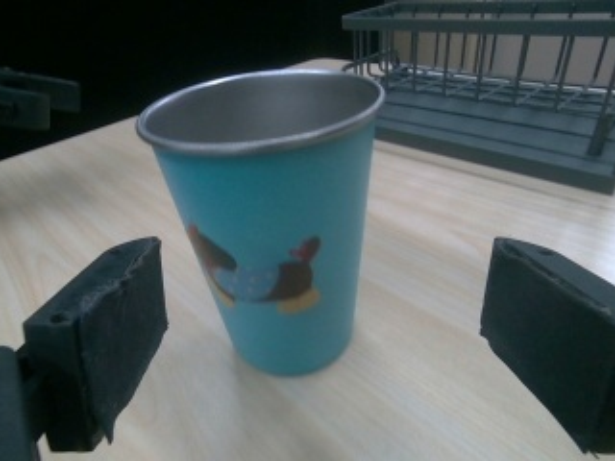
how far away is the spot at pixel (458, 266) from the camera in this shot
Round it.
approx. 24 centimetres

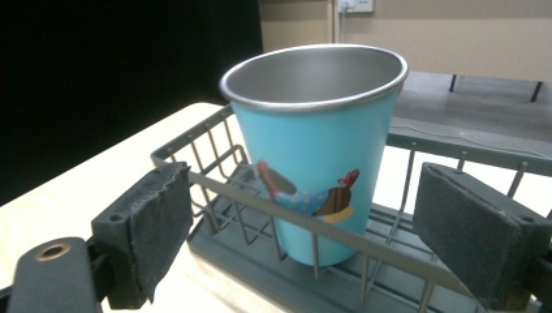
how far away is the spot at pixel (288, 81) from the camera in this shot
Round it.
approx. 17 centimetres

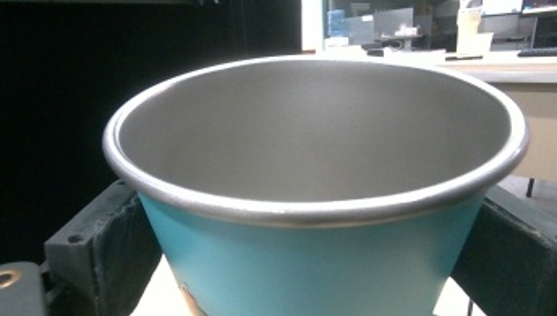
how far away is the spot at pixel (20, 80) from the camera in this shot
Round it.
approx. 90 centimetres

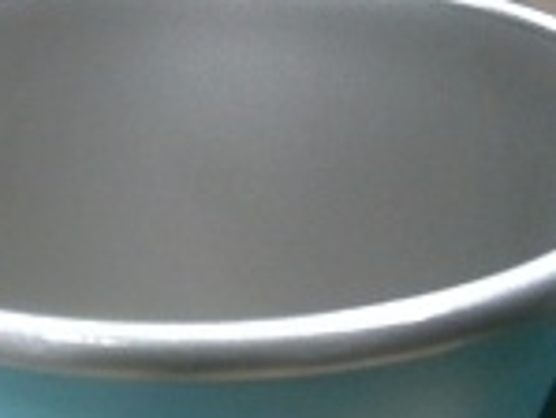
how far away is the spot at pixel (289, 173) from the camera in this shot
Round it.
approx. 13 centimetres

